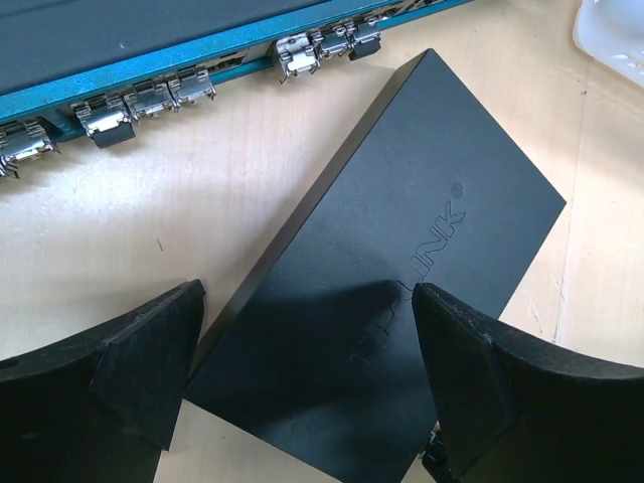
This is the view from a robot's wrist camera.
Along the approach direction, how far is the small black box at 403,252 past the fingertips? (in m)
0.015 m

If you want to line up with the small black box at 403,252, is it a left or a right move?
Right

